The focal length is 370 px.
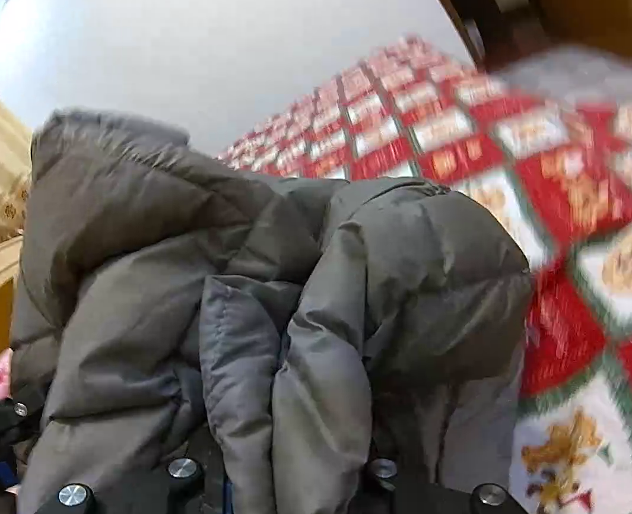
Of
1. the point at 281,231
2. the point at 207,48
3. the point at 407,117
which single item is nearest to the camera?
the point at 281,231

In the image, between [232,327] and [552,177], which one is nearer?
[232,327]

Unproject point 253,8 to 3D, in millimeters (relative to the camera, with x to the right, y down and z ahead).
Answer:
(-323, -1526, 1823)

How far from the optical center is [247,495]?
2.68 inches

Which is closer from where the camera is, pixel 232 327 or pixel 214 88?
pixel 232 327

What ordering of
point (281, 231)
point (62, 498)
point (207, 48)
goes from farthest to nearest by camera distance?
point (207, 48), point (281, 231), point (62, 498)

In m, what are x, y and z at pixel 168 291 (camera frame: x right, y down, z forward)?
(-0.046, 0.010, 0.107)

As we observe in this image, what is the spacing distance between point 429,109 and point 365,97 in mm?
299

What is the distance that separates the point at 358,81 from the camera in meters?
0.975

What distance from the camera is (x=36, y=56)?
1.833 m

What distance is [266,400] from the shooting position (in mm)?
86

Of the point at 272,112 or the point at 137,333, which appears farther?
the point at 272,112

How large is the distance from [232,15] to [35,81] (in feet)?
5.321

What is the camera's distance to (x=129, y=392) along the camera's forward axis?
3.59 inches

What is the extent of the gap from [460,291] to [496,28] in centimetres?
375.0

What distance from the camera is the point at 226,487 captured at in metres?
0.071

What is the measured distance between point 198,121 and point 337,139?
1939mm

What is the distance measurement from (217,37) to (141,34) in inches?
20.64

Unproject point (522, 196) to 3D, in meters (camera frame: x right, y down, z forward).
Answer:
(0.177, -0.056, 0.276)

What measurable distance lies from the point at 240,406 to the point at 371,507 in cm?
4.0

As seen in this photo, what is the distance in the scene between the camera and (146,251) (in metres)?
0.113

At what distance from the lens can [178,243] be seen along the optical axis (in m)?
0.117

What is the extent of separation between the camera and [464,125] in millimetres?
428
